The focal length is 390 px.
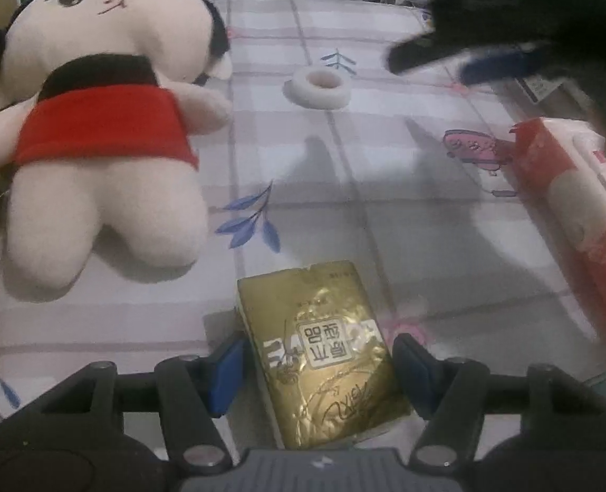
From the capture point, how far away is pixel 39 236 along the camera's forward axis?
14.6 centimetres

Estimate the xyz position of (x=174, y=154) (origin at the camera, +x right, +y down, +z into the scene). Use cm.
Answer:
(-6.1, -4.3, 17.3)

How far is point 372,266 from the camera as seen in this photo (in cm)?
20.4

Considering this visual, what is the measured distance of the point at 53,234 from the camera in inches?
5.85

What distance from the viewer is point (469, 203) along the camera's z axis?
0.800 ft

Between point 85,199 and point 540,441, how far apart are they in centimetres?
18.4

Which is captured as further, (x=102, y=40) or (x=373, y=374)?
(x=102, y=40)

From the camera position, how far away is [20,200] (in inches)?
5.67

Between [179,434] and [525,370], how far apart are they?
0.597 ft

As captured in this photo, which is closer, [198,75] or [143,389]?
[143,389]

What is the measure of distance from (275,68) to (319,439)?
0.951 ft

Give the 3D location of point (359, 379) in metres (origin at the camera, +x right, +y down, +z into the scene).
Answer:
(0.019, 0.046, 0.128)

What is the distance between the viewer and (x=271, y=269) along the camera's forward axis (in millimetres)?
195

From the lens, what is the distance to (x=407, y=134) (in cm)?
27.8

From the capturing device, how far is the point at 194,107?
0.178 metres

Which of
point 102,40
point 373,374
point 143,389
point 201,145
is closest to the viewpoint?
point 143,389

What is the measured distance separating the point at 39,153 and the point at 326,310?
0.144 meters
